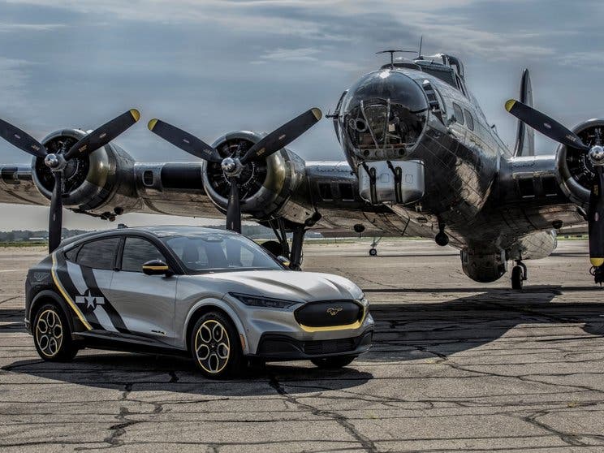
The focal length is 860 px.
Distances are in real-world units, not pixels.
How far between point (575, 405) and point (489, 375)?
5.65 ft

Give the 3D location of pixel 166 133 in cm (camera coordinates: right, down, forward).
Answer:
(-290, -198, 1832)

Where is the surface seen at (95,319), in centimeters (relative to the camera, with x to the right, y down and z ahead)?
(-229, 103, 953)

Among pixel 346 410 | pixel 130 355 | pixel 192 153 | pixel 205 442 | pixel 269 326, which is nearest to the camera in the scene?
pixel 205 442

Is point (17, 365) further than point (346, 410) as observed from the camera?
Yes

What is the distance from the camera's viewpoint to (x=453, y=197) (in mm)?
15478

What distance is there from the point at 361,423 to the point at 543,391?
2.07 metres

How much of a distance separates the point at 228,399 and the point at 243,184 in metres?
10.9

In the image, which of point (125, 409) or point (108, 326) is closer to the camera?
point (125, 409)

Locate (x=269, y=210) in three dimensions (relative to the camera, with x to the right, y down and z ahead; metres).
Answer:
(-0.68, -0.34, 18.20)

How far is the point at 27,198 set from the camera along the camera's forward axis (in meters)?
21.5

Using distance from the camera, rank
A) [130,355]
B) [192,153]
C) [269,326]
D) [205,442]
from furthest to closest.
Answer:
[192,153] > [130,355] > [269,326] > [205,442]

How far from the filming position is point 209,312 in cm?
857

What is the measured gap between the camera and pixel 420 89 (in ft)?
45.2

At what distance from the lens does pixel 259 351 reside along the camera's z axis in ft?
27.0

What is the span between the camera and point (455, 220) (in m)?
16.6

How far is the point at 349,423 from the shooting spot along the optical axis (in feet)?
20.7

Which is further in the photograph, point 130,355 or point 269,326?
point 130,355

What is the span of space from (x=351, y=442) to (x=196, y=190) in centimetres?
1429

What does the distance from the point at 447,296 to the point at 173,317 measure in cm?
1396

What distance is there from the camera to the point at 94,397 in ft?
24.8

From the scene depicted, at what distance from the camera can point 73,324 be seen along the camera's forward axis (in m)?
9.77

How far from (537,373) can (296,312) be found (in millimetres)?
2494
